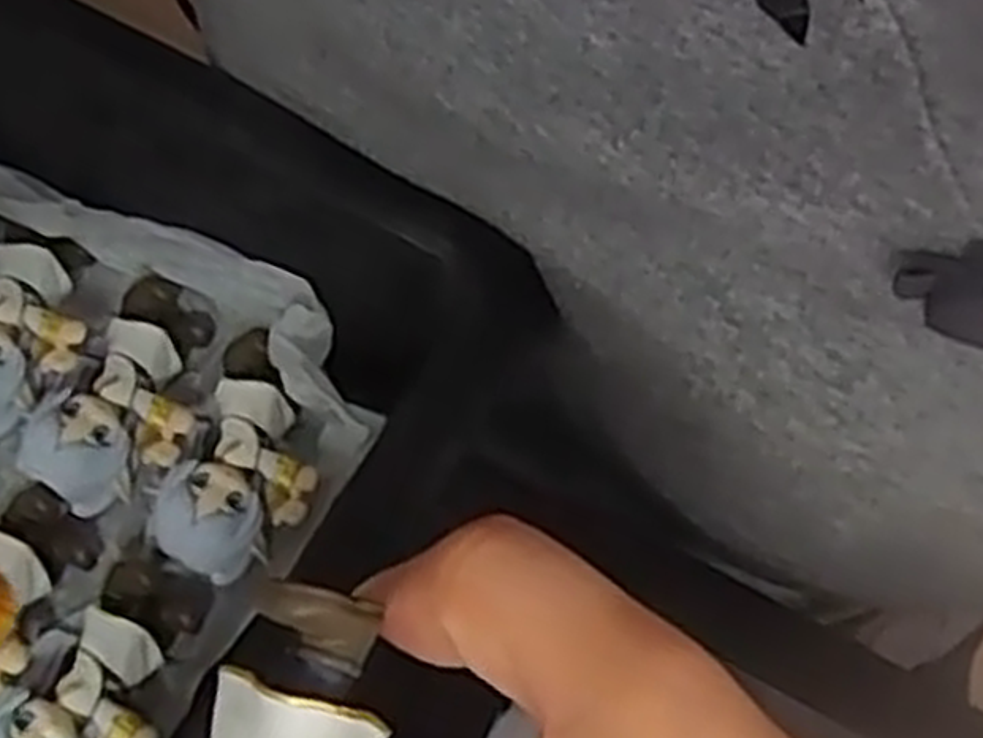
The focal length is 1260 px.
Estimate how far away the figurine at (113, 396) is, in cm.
33.8
